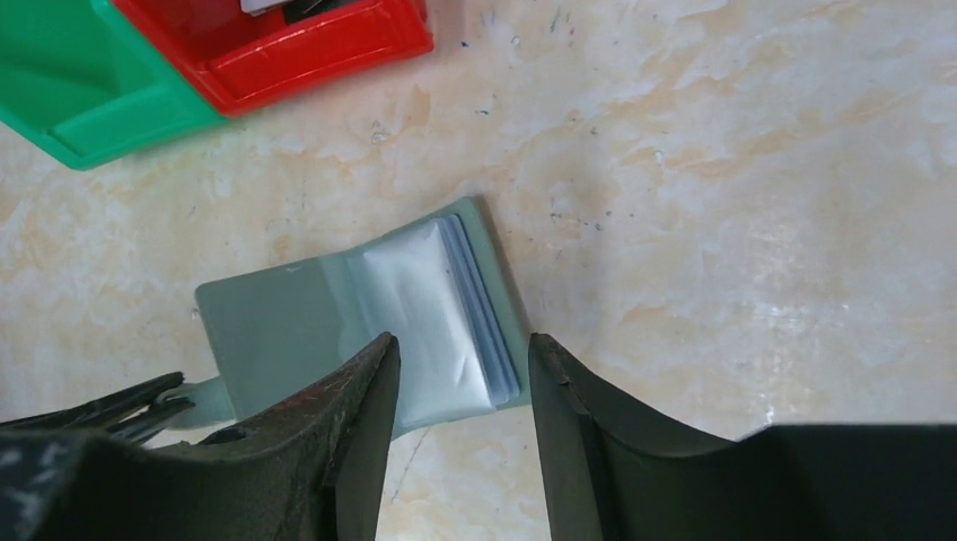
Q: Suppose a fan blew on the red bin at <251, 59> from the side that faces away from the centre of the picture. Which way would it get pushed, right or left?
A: right
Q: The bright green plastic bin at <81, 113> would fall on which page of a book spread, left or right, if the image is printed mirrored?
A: right
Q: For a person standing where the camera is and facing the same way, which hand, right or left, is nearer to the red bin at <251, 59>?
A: left
